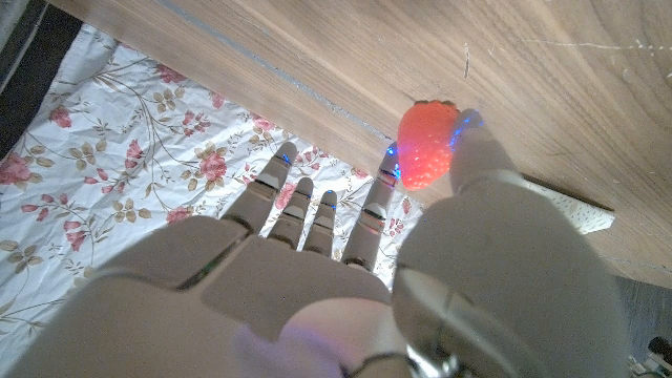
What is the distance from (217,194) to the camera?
0.539 meters

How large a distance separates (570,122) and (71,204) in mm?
770

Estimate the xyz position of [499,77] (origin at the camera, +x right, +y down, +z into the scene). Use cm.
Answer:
(13.1, -9.2, 19.4)

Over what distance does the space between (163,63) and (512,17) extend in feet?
1.931

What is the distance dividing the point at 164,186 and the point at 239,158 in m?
0.163

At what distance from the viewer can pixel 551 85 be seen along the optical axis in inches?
7.20

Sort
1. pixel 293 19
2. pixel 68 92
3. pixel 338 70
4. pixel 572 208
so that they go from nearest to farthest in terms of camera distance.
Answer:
pixel 293 19
pixel 338 70
pixel 572 208
pixel 68 92

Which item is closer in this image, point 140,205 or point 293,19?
point 293,19

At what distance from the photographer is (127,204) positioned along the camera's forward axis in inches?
19.07

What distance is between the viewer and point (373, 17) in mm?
187

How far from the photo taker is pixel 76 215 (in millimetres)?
458

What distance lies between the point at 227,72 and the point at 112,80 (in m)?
0.272

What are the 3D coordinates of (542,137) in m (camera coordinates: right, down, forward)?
(0.209, -0.058, 0.242)

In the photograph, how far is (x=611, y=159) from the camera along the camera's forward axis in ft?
0.766

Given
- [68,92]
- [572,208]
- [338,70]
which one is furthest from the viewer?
[68,92]

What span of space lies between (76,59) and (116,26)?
134mm

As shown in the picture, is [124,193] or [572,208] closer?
[572,208]

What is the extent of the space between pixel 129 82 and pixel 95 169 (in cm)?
17.6

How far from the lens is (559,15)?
0.138 meters

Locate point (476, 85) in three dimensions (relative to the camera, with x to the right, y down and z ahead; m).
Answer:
(0.123, -0.093, 0.212)

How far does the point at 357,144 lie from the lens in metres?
0.476

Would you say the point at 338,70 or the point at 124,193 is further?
the point at 124,193

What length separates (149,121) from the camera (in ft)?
1.616
